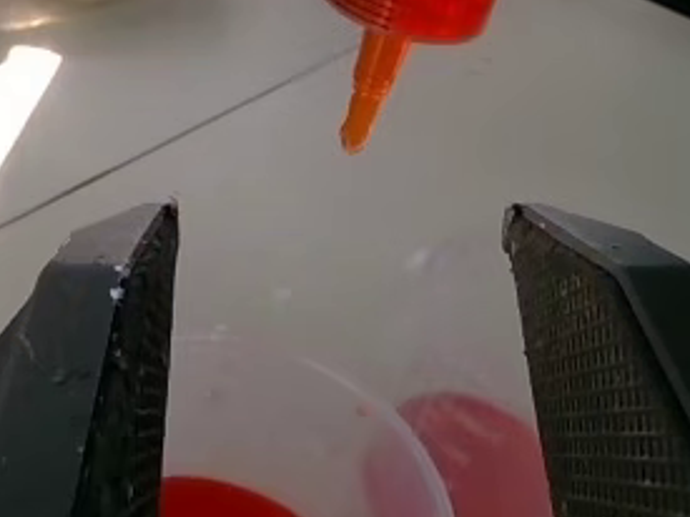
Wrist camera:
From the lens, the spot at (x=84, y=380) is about 6.7 centimeters away.
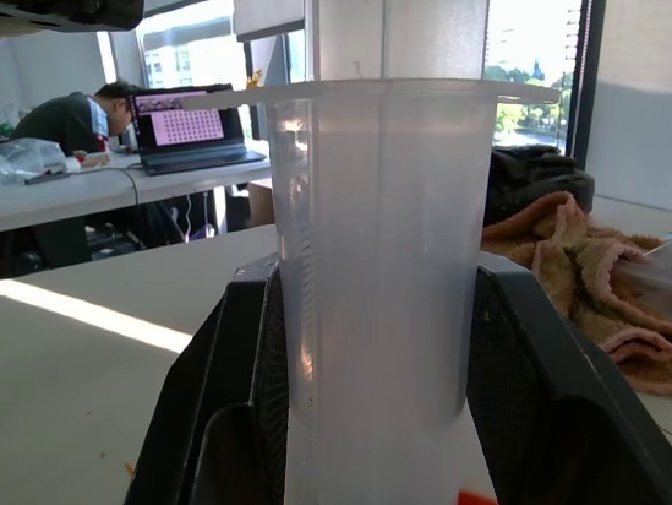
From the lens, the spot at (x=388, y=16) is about 6.9 centimeters away.
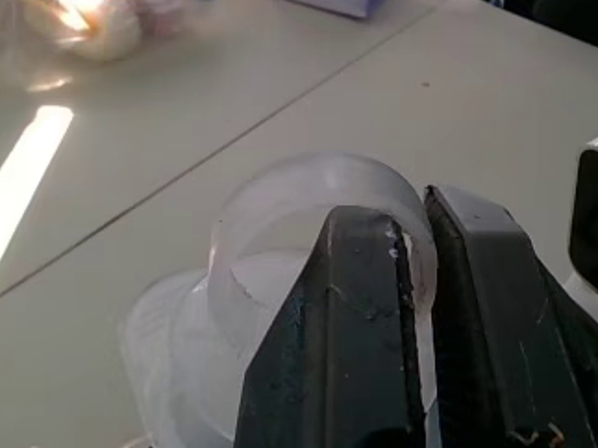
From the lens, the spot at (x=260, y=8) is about 65.1 centimeters away.
